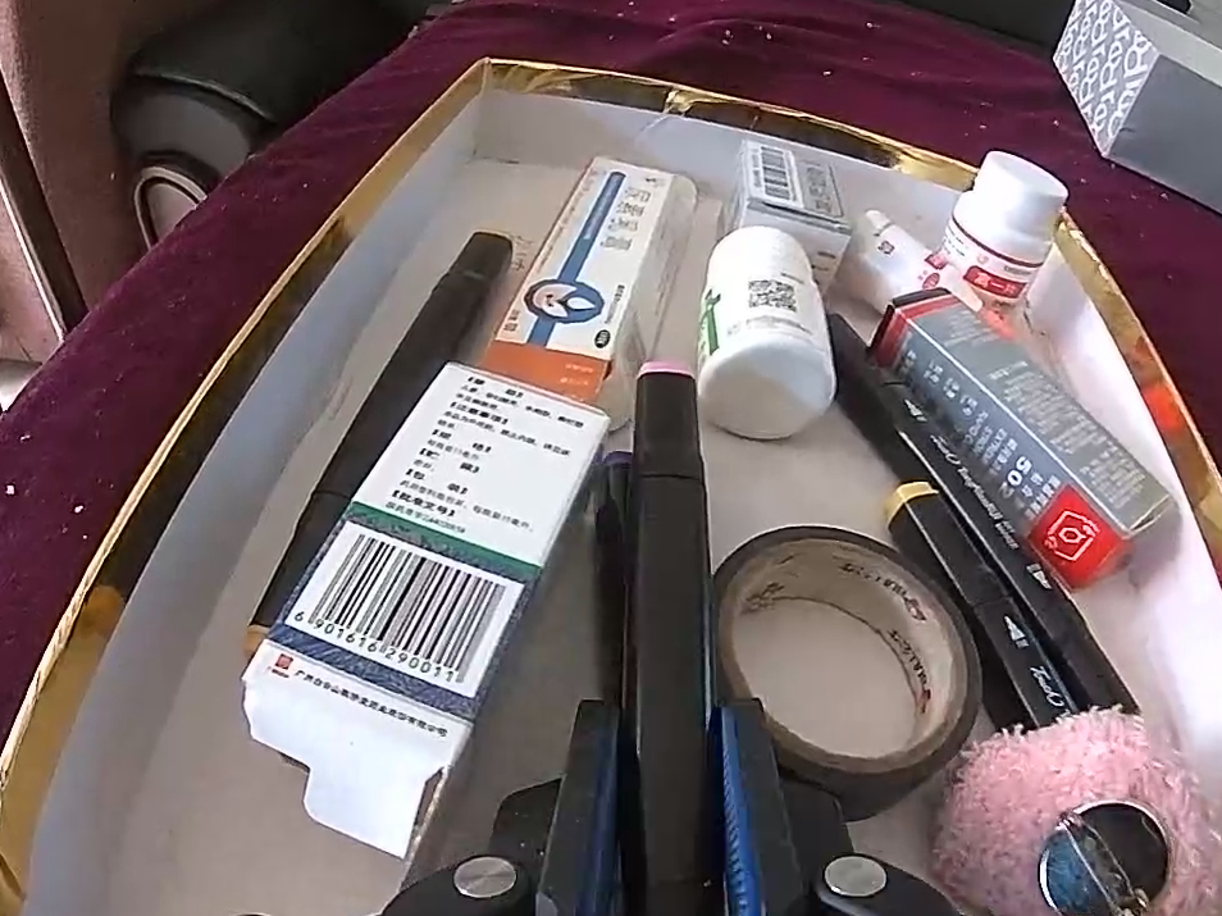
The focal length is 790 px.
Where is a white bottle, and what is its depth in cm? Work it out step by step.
Location: (767, 369)
Opposite edges: (700, 332), (826, 332)
Apparent size = 826 - 700 = 126 px
Actual size ≈ 3.0 cm
Distance = focal length · actual size / apparent size = 790 · 3.0 / 126 = 18.8 cm
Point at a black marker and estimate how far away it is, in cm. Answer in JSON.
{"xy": [447, 318], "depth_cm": 18.6}
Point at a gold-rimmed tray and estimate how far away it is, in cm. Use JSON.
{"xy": [133, 821], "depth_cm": 10.7}
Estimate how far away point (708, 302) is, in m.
0.195
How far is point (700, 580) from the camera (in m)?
0.132
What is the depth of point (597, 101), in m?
0.252
